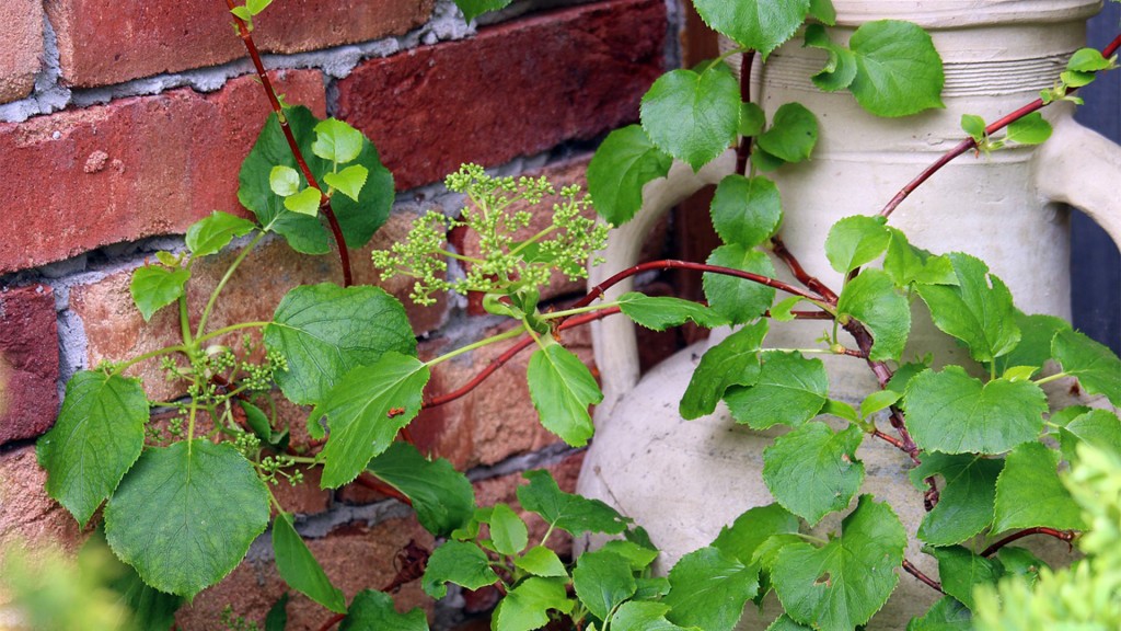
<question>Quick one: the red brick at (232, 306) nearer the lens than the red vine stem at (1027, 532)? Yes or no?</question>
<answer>no</answer>
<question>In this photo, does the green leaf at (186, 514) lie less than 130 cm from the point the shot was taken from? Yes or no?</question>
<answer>yes</answer>
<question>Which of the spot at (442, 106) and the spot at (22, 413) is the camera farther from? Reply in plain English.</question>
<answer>The spot at (442, 106) is further away.</answer>
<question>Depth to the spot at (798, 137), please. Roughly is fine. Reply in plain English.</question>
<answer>Its depth is about 90 cm.</answer>
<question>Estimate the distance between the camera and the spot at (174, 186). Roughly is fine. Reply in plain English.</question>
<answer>It's 88 cm away.</answer>
